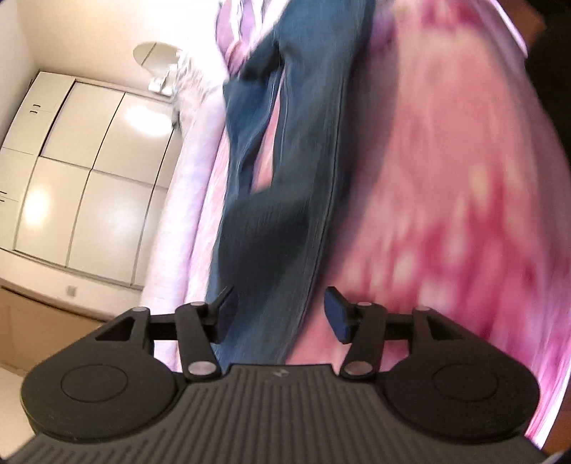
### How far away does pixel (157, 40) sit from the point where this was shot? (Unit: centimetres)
~123.8 centimetres

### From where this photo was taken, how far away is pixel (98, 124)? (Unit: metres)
~1.578 metres

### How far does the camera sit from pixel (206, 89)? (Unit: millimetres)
~863 millimetres

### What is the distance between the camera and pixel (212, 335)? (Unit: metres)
~0.094 metres

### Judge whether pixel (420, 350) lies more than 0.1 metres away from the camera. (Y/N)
N

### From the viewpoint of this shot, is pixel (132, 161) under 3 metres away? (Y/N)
Y

